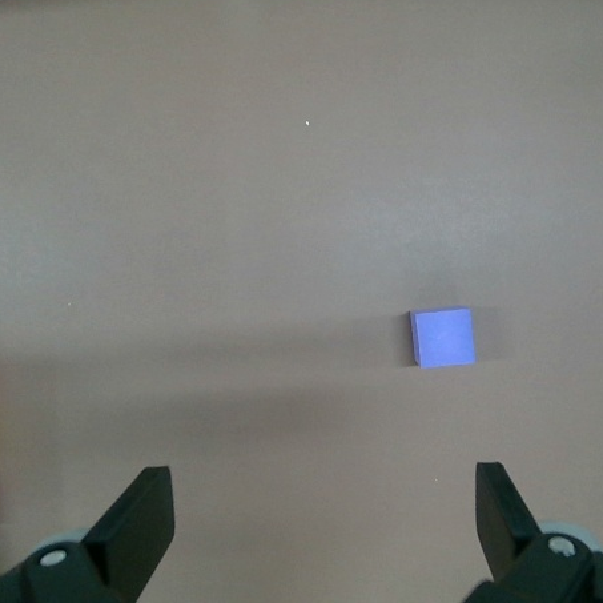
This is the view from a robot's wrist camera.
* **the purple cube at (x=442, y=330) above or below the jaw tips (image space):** above
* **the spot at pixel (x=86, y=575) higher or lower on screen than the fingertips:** lower
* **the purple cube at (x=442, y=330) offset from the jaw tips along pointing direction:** 39 centimeters
